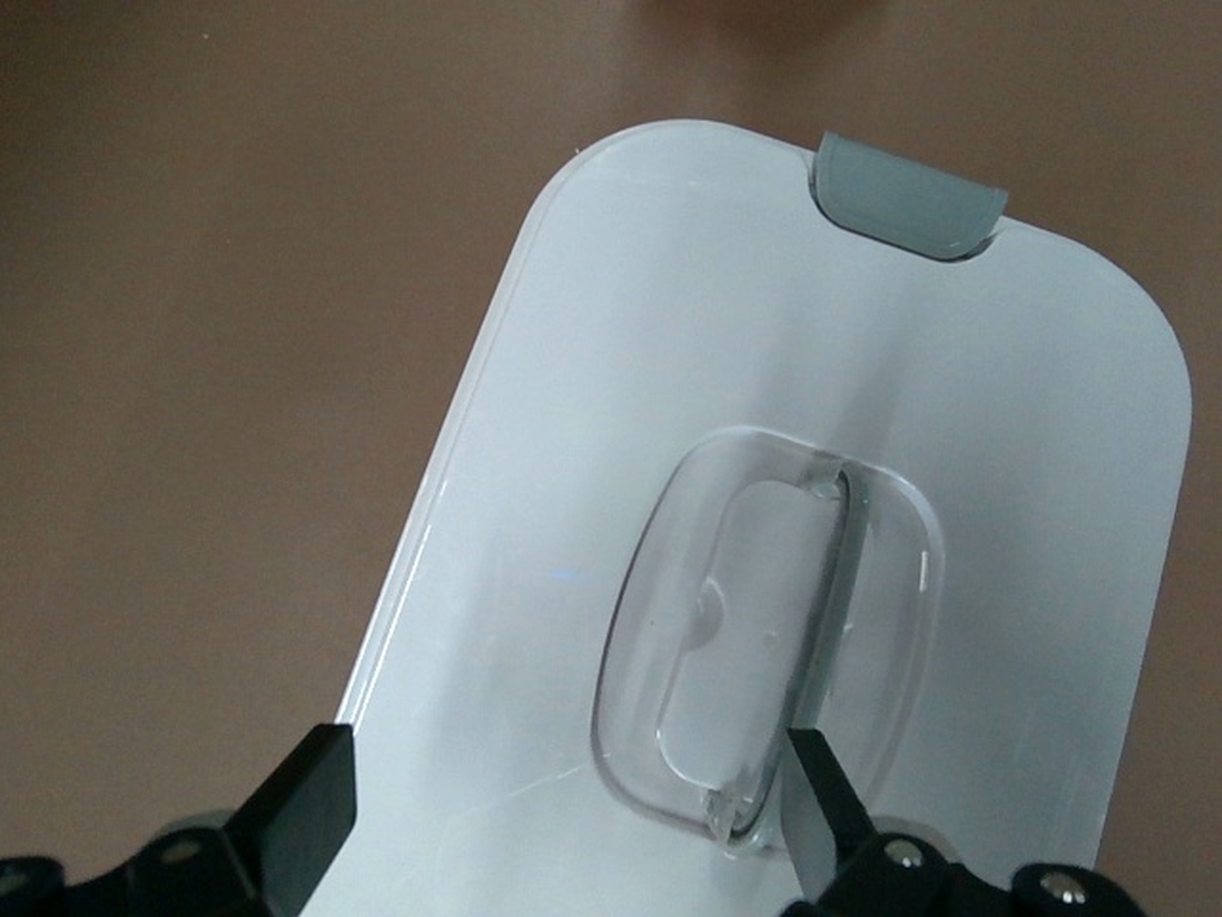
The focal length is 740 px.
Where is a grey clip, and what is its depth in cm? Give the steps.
Location: (909, 205)
Opposite edges: (815, 173), (992, 232)
Span in pixels = √((992 − 815)² + (232 − 173)²) = 187 px
Physical span ≈ 6.5 cm
Depth = focal length × physical span / span in pixels = 740 × 6.5 / 187 = 25.7 cm
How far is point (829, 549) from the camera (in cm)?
24.1
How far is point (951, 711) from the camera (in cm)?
23.6
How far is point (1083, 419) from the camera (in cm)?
25.1
